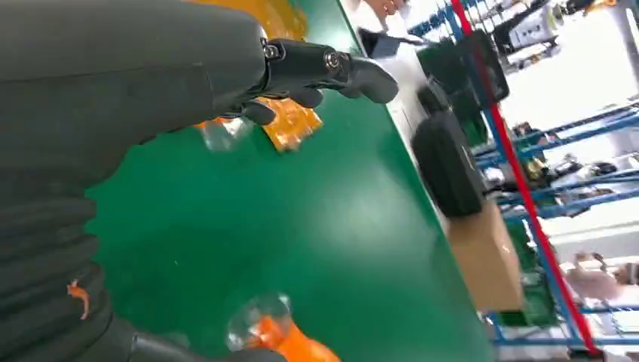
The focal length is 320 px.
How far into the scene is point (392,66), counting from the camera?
97.7 cm
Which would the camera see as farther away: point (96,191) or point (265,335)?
point (265,335)
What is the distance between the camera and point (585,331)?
287.9 cm
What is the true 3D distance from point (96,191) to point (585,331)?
389.3 cm
